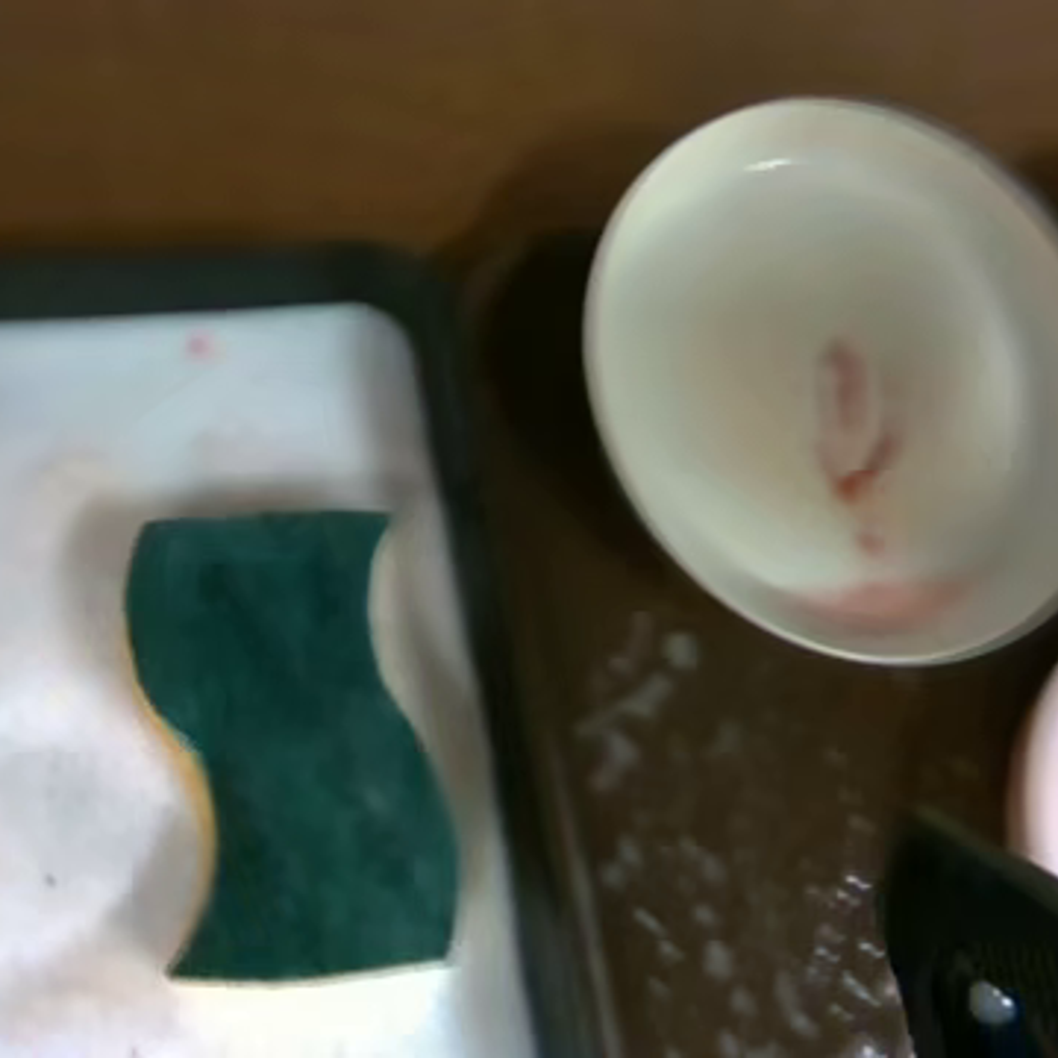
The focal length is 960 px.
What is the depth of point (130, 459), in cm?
27.0
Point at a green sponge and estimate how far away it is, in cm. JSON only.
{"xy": [333, 894], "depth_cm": 22.5}
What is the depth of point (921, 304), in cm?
33.5
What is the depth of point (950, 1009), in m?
0.08
